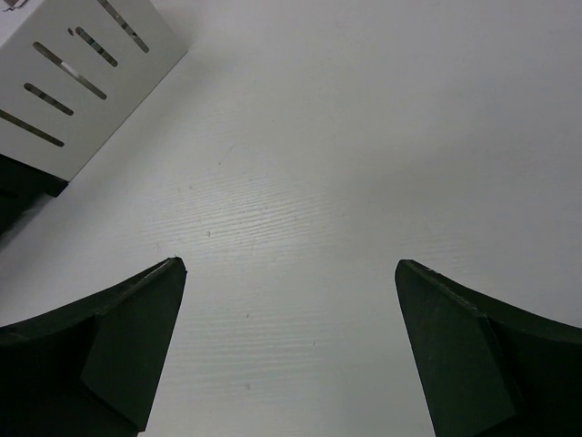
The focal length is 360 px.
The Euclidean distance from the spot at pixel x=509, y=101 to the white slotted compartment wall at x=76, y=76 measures 37 cm.
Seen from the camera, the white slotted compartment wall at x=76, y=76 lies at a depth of 31 cm.
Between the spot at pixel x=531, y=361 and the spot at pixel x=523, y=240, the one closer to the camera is the spot at pixel x=531, y=361.
